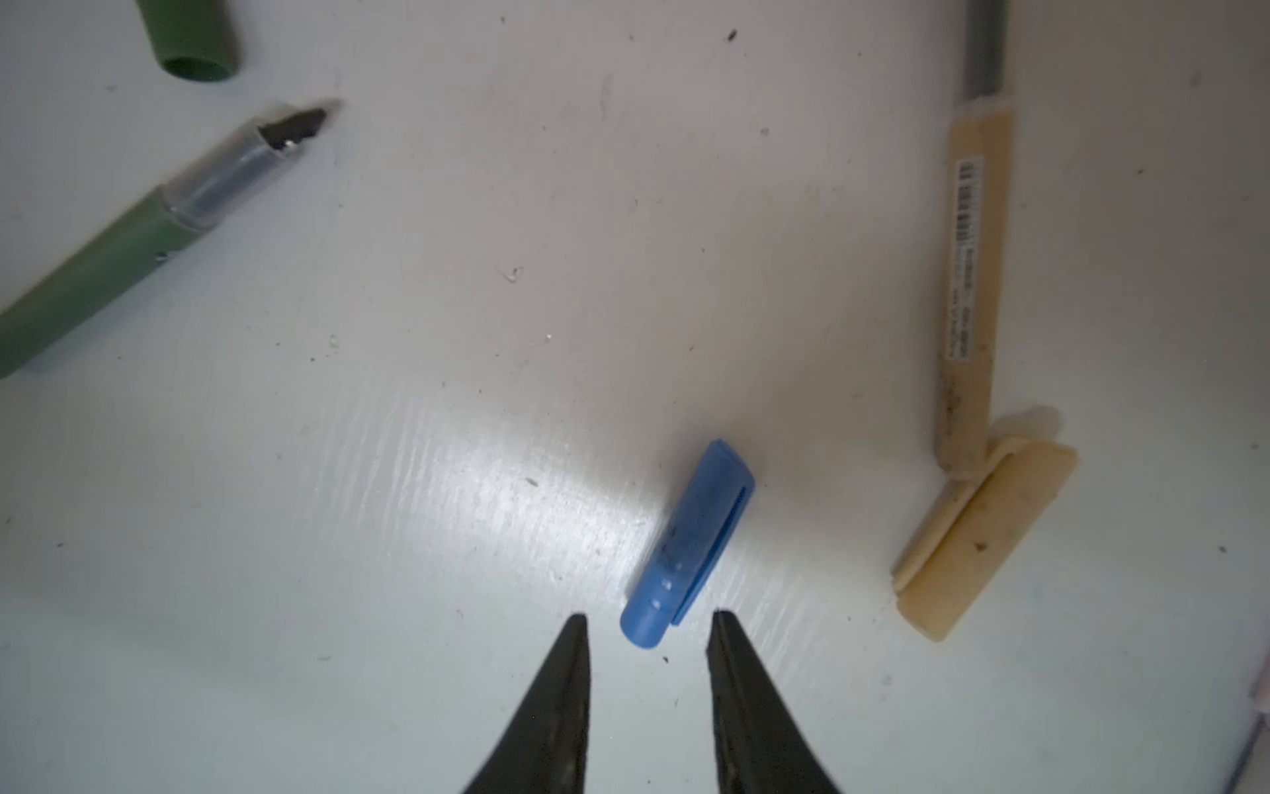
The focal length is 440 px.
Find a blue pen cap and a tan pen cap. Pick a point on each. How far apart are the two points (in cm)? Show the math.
Blue pen cap: at (688, 543), depth ≈ 11.9 cm
Tan pen cap: at (985, 543), depth ≈ 11.3 cm
Difference across the image ≈ 7.5 cm
Depth difference = 11.9 - 11.3 = 0.6 cm
Distance = √(difference across the image² + depth difference²) = √(7.5² + 0.6²) = 7.5 cm
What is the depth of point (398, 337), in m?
0.118
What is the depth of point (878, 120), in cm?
10.4
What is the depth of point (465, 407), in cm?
12.1
